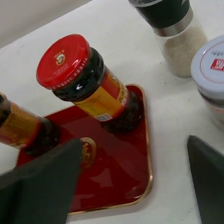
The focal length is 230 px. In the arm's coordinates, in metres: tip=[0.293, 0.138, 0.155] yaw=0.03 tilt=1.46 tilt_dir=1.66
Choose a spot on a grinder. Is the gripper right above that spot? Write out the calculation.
Grinder: pixel (168, 10)
Where the gripper would land: (195, 189)
Gap right in the image: about 0.027 m, after correcting for the viewing angle (in raw pixels, the point is left of the landing spot)
Gap up in the image: about 0.144 m
Image right, in the arm's axes = (cos(yaw), sin(yaw)) = (cos(0.03), sin(0.03)) = (1.000, 0.030)
Image up, in the arm's axes = (-sin(yaw), cos(yaw)) = (-0.030, 1.000)
Move = gap right * image right + gap up * image up = 0.027 * (1.000, 0.030) + 0.144 * (-0.030, 1.000) = (0.023, 0.145) m
Target = tip + move = (0.293, 0.138) + (0.023, 0.145) = (0.316, 0.283) m
Distance to move = sqrt(0.023^2 + 0.145^2) = 0.147 m
Lined up (within 0.02 m)? 0.147 >= 0.02, so no
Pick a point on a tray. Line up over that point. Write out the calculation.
Tray: pixel (123, 181)
Where the gripper would land: (195, 189)
Gap right in the image: about -0.089 m
Gap up in the image: about 0.021 m
Image right, in the arm's axes = (cos(yaw), sin(yaw)) = (cos(0.03), sin(0.03)) = (1.000, 0.030)
Image up, in the arm's axes = (-sin(yaw), cos(yaw)) = (-0.030, 1.000)
Move = gap right * image right + gap up * image up = -0.089 * (1.000, 0.030) + 0.021 * (-0.030, 1.000) = (-0.090, 0.018) m
Target = tip + move = (0.293, 0.138) + (-0.090, 0.018) = (0.203, 0.156) m
Distance to move = sqrt((-0.090)^2 + 0.018^2) = 0.092 m
Lined up before moving (within 0.02 m)? 0.092 >= 0.02, so no
